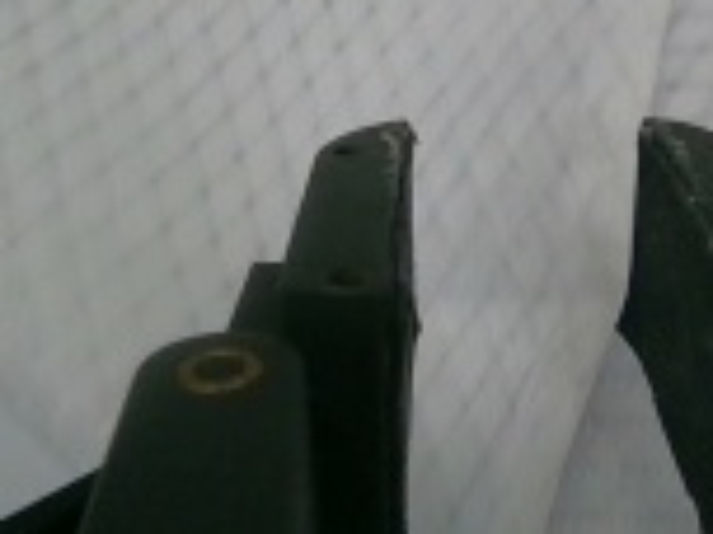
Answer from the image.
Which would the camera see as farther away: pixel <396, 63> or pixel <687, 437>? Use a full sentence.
Of the two, pixel <396, 63> and pixel <687, 437>, the farther is pixel <396, 63>.

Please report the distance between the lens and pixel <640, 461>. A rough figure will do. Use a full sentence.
The depth of pixel <640, 461> is 129 millimeters.

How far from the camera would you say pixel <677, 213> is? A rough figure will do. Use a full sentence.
The distance from the camera to pixel <677, 213> is 87 millimeters.

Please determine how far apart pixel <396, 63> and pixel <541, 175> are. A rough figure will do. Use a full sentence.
Measured point to point, pixel <396, 63> and pixel <541, 175> are 29 millimeters apart.

